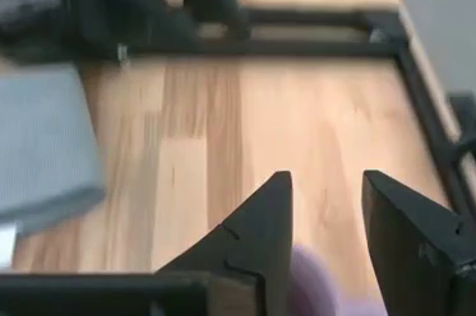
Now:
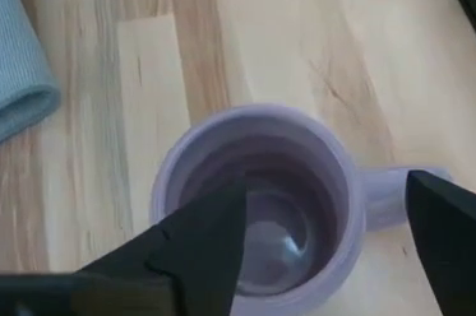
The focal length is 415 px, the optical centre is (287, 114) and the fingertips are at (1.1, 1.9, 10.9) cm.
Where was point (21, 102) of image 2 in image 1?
[73, 194]
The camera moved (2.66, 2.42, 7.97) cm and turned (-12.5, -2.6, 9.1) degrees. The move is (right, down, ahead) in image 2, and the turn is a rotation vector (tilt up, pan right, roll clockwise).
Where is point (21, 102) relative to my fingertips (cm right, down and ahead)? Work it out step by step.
Same point in image 1: (73, 194)
Lens distortion: small
With the camera's turn undone = (73, 194) rotated by (12.5, 2.6, -9.1) degrees = (109, 132)
Shift in x = 109 - 21 = 88 px
Pixels from centre = 109 - 287 = -178 px
Depth = (focal length · move right - pixels from centre · move ahead) / shift = (415 · 2.66 - (-178) · 7.97) / 88 = (1103.9 - (-1418.66)) / 88 = 2522.56 / 88 = 28.7 cm
Right of the camera ≈ -18.6 cm
Down from the camera ≈ -0.8 cm
From the fingertips = (right, down, depth) - fingertips = (-18.6, -0.8, 28.7) - (1.1, 1.9, 10.9) = (-19.7, -2.7, 17.8) cm
Would the fingertips close on that exact spot? no
